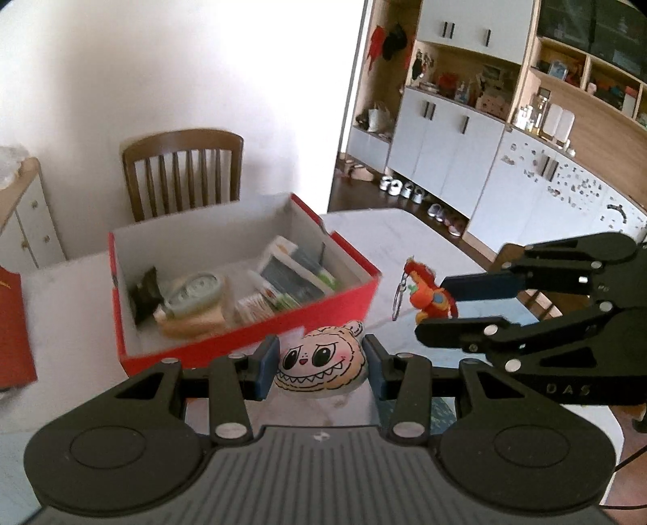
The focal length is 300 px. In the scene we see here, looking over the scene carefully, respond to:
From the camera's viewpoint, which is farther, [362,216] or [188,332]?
[362,216]

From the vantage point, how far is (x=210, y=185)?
110.5 centimetres

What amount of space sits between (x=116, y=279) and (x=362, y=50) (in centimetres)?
314.2

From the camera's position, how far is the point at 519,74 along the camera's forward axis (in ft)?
4.54

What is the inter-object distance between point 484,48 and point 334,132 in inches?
57.74

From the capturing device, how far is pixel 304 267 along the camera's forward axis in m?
0.40

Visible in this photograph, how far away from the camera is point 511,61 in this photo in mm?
1369

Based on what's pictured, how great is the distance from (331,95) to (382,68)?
202.6 centimetres

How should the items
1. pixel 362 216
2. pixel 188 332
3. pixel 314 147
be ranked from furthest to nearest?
pixel 314 147 > pixel 362 216 > pixel 188 332

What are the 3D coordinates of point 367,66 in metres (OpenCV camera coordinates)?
(0.479, -2.064, 2.548)

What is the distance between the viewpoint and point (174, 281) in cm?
41.8

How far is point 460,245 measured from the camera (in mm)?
2162

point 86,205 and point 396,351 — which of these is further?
point 86,205

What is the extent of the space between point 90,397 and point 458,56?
3001 mm

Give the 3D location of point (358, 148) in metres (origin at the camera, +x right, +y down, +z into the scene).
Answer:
(0.397, -1.260, 2.956)

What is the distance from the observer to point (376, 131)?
277.9 centimetres

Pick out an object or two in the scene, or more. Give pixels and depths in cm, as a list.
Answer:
- keychain (428, 294): 17.0 cm
- flat cream monster-face toy (322, 359): 13.0 cm
- open red box (250, 335): 26.5 cm
- white marble table (404, 242): 60.2 cm
- wooden chair (182, 173): 103.3 cm

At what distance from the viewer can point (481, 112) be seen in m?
1.74
